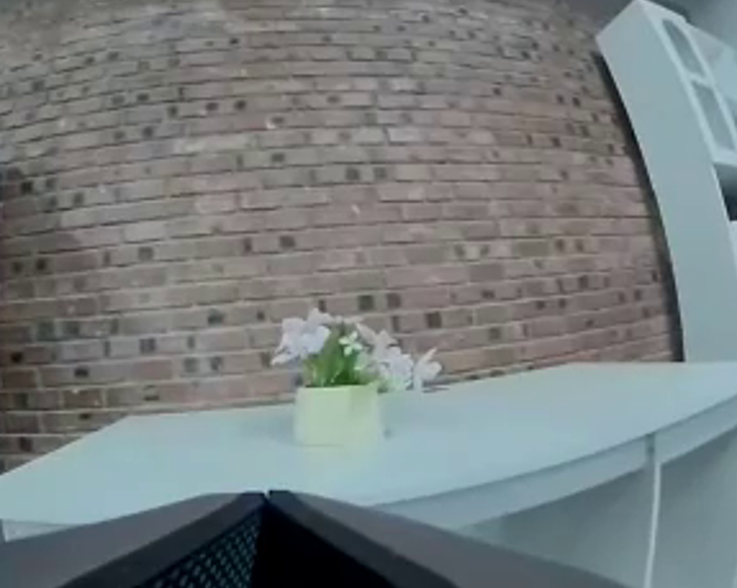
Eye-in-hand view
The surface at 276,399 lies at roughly 86.7 centimetres from the camera.
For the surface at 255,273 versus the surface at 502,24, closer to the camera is the surface at 255,273.
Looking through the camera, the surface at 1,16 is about 85.7 centimetres away.
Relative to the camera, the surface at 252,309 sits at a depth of 89.7 centimetres.
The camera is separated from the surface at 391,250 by 102.5 centimetres.
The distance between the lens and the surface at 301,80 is 107.6 centimetres.
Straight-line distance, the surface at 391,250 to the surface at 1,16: 170.0 centimetres.
